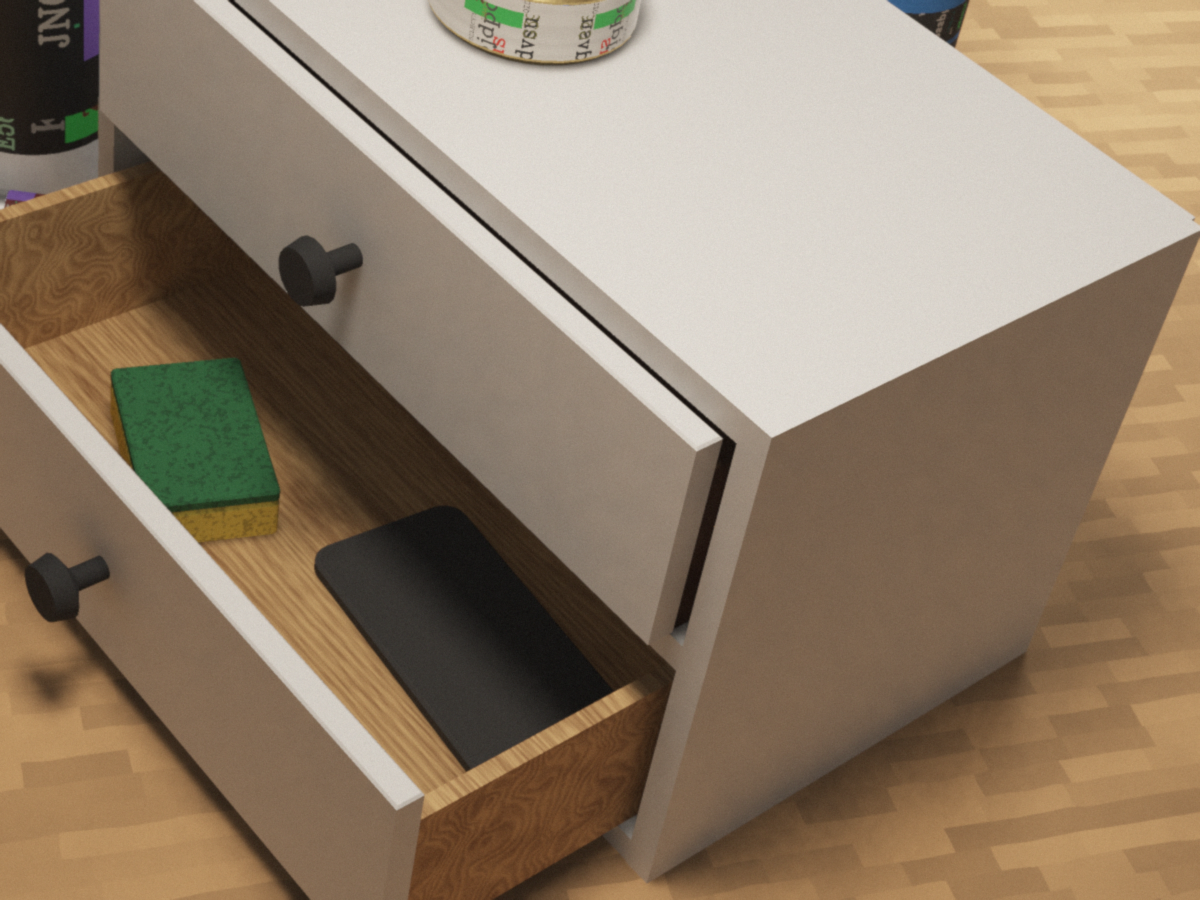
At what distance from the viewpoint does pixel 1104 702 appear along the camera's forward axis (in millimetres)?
1015

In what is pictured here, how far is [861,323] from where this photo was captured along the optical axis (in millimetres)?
792

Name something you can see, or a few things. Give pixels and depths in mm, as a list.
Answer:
- phone (459, 632): 952 mm

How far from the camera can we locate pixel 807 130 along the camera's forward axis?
0.88 metres

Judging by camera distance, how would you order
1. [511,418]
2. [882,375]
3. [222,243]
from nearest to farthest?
[882,375] < [511,418] < [222,243]

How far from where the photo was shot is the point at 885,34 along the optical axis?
3.079 feet

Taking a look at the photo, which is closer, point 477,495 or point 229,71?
point 229,71

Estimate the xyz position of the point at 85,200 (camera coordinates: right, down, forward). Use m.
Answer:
(-0.232, -0.113, 1.019)

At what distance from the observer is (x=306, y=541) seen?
0.99 m

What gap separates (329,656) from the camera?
3.090 feet

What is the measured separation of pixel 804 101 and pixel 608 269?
5.75 inches

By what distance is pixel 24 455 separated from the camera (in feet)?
3.01

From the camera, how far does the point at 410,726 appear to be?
921mm

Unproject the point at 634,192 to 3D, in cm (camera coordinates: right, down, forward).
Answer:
(1.3, -9.4, 82.9)

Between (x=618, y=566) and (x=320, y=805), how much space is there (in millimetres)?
138

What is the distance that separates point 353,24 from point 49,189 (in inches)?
12.42

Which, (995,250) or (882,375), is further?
(995,250)

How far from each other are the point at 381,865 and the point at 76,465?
0.679 feet
